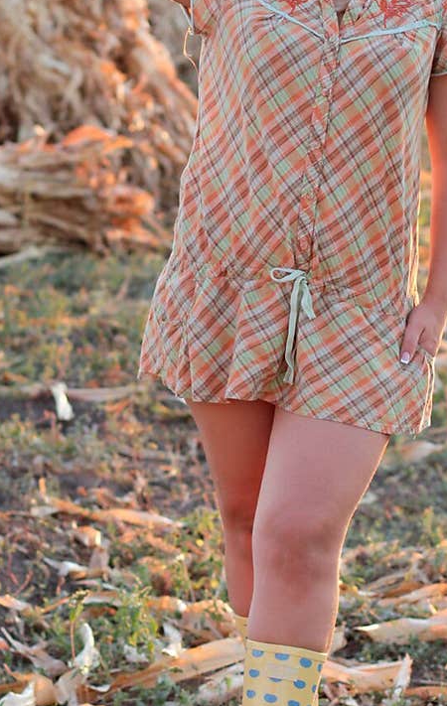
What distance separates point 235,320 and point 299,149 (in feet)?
1.09

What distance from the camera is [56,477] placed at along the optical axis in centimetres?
481

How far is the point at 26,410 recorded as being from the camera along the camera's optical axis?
5.37m

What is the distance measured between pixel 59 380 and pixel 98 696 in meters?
2.23

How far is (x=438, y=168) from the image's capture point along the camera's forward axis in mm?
2788

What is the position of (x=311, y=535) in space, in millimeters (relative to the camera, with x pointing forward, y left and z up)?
(2544, -151, -314)

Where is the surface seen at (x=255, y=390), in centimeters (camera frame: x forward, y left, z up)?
(262, -6, -7)

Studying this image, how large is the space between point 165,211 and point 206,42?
5586 millimetres

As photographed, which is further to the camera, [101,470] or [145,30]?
[145,30]

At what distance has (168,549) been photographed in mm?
4297

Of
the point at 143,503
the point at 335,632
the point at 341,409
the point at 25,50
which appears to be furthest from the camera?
the point at 25,50

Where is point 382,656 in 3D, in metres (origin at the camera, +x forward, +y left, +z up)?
(3.81, -0.41, -0.78)

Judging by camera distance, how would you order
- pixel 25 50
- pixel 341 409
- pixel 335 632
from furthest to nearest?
pixel 25 50
pixel 335 632
pixel 341 409

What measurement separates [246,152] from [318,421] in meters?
0.50

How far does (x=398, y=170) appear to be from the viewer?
2656 millimetres

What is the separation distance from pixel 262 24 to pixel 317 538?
0.90 metres

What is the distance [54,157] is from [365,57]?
494 cm

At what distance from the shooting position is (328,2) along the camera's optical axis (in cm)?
261

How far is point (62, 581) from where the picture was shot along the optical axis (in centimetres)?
412

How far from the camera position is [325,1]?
103 inches

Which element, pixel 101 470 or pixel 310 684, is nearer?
pixel 310 684

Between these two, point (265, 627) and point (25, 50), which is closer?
point (265, 627)

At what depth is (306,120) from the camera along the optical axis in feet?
8.54
